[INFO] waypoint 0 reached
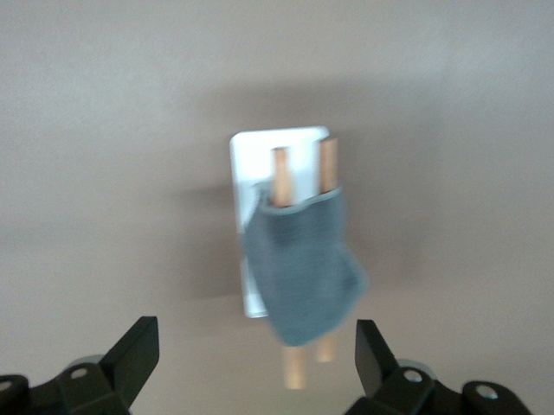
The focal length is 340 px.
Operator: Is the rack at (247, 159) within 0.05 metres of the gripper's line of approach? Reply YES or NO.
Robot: NO.
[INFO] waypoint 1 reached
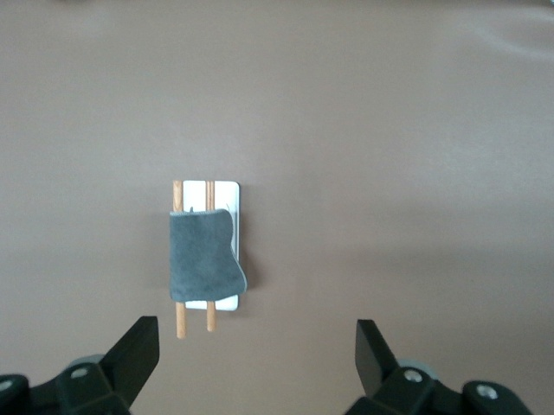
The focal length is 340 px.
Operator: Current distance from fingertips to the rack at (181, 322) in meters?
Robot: 0.393 metres.
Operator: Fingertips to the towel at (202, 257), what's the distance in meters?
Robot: 0.365 metres.
